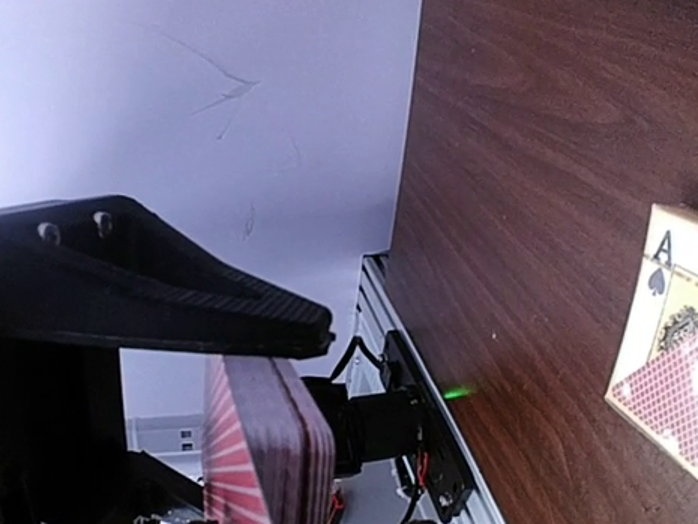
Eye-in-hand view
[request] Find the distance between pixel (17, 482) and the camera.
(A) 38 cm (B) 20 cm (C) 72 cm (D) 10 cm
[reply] D
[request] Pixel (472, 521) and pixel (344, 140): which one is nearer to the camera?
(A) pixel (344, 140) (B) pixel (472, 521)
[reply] B
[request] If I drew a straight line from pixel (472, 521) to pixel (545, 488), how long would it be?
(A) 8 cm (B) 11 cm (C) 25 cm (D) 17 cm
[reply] B
